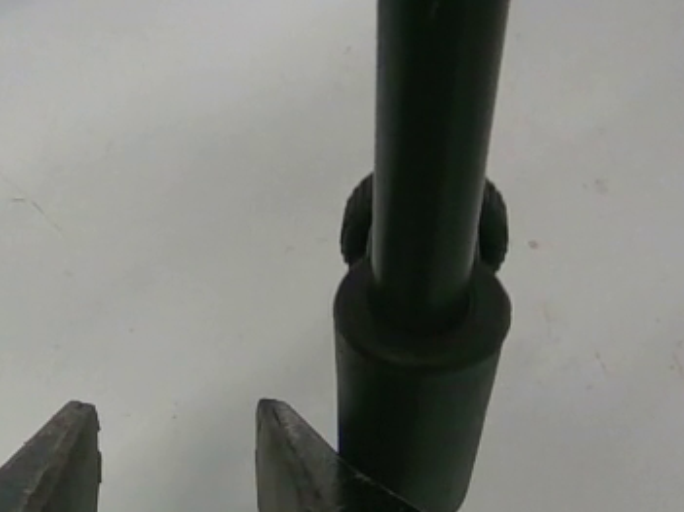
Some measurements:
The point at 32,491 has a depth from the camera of 92 mm.
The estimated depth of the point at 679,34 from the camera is 486 mm.
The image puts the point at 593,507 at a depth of 289 mm.
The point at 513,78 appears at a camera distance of 441 mm.
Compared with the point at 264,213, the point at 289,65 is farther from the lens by 71 mm.
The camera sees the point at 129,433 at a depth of 277 mm.
